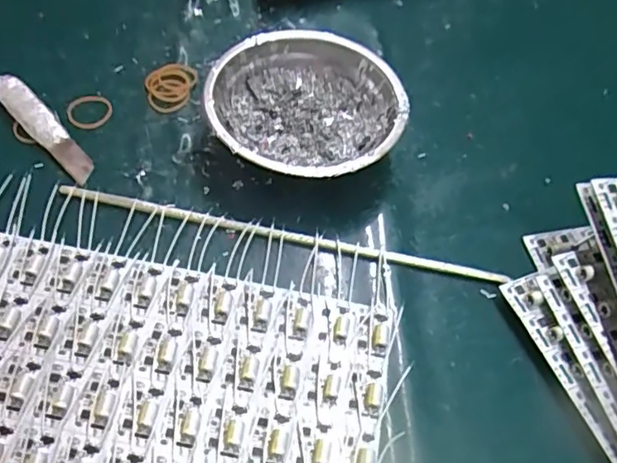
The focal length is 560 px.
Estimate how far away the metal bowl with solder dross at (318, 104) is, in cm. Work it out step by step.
Opposite edges: (204, 104), (409, 104)
Actual size ≈ 13.6 cm
Size in pixels = 409 − 204 = 205 px
Depth = focal length × actual size / size in pixels = 560 × 13.6 / 205 = 37.2 cm
